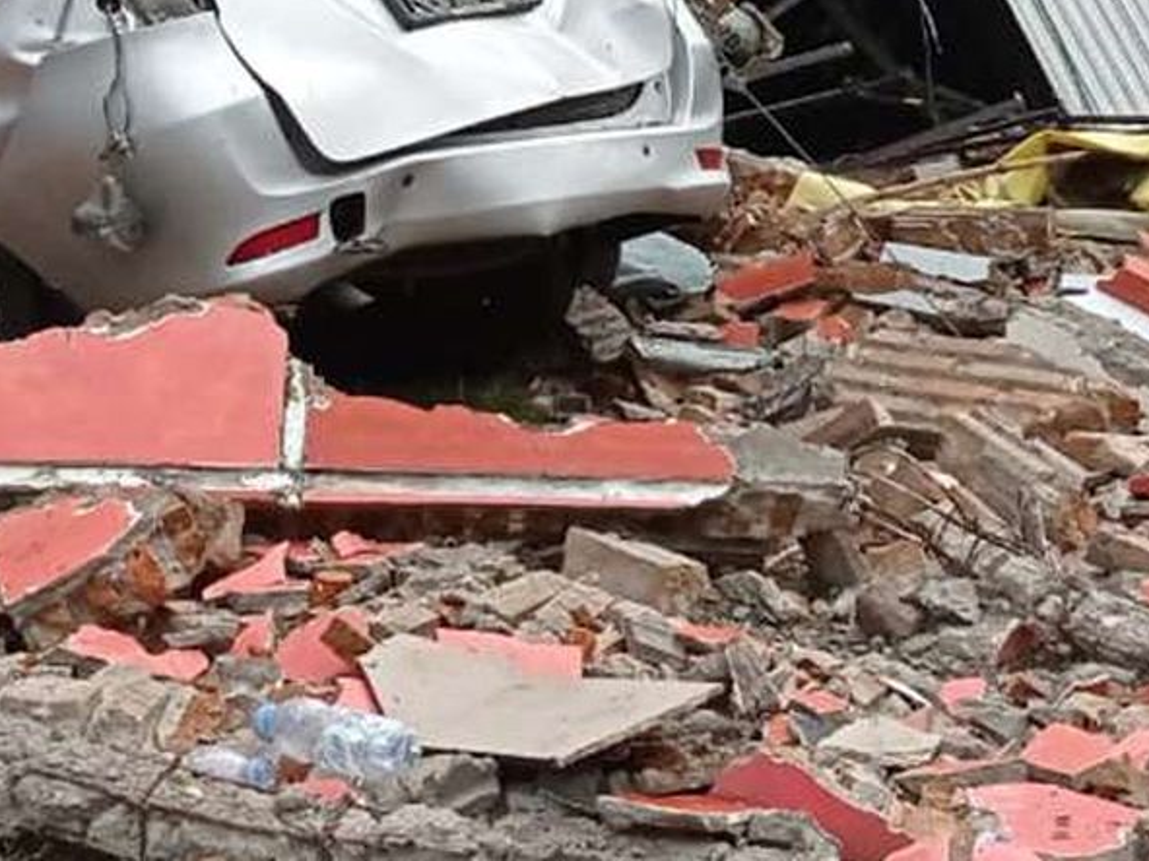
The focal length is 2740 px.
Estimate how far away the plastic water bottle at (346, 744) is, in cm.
420.3
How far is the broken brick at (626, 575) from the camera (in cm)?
516.8
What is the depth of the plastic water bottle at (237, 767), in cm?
418.0
